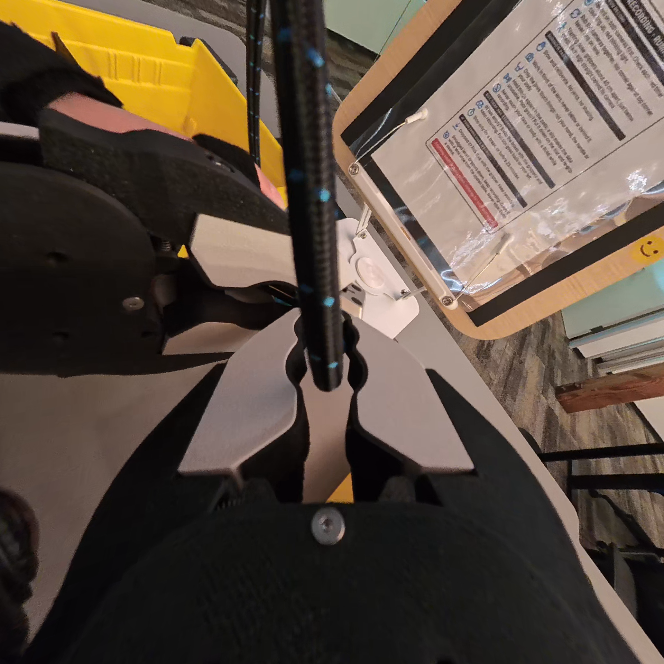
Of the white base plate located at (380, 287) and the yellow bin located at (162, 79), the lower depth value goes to the yellow bin.
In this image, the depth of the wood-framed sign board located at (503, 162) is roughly 289 mm.
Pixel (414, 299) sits 545 mm from the camera.
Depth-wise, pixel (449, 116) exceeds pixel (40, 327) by 213 mm.
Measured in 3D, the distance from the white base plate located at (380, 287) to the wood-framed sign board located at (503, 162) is 243 mm.
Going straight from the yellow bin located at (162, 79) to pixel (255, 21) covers 323 mm.
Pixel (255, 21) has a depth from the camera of 113 mm.
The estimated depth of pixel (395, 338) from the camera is 471 mm.
